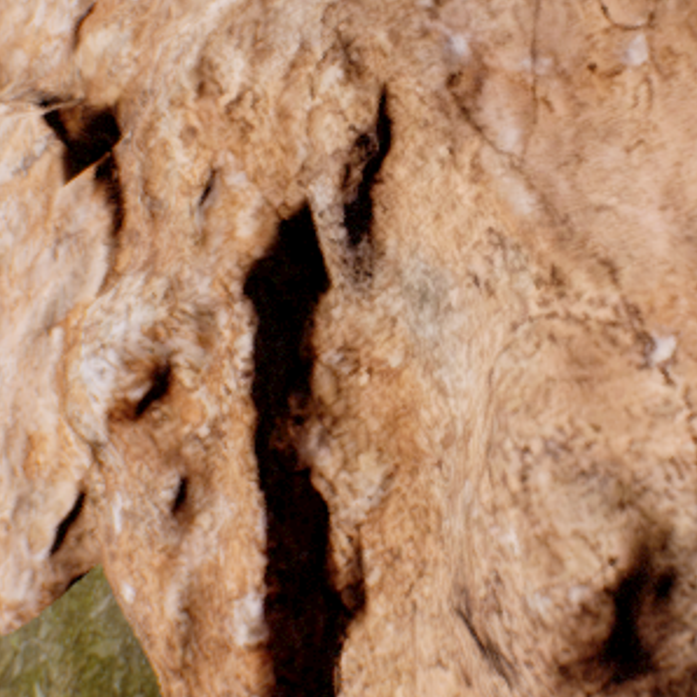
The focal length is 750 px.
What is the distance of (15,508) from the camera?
2024 cm

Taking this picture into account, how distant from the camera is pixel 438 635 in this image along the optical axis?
47.2 feet

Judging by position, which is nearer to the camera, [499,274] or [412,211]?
[499,274]

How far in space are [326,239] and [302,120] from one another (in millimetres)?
2532

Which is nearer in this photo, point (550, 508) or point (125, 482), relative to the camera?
point (550, 508)

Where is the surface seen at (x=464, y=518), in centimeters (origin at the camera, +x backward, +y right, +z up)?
(-1277, 198, -267)

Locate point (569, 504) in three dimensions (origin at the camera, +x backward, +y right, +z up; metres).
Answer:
(-10.86, 3.20, -2.16)

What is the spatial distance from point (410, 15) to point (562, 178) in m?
5.07

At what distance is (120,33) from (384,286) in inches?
543

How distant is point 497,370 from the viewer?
12200 millimetres

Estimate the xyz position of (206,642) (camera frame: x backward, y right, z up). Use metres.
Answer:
(-16.62, -2.51, -5.47)

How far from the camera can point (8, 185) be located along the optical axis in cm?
2288

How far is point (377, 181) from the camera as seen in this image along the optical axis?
14752 mm

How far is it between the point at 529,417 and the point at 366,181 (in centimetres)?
610

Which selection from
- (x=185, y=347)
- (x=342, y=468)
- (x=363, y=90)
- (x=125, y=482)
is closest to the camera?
(x=363, y=90)

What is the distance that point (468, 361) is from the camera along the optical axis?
1339cm

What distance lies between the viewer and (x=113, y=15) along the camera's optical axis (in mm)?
24184

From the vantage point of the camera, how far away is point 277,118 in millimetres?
15742

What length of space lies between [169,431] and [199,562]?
8.80 feet

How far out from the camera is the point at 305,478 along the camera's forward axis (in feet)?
52.3

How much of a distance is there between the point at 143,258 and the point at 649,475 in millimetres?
12818

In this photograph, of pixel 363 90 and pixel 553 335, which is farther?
pixel 363 90

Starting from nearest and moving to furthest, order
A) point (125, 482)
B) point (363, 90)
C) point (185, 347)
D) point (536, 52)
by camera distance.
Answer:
1. point (536, 52)
2. point (363, 90)
3. point (185, 347)
4. point (125, 482)
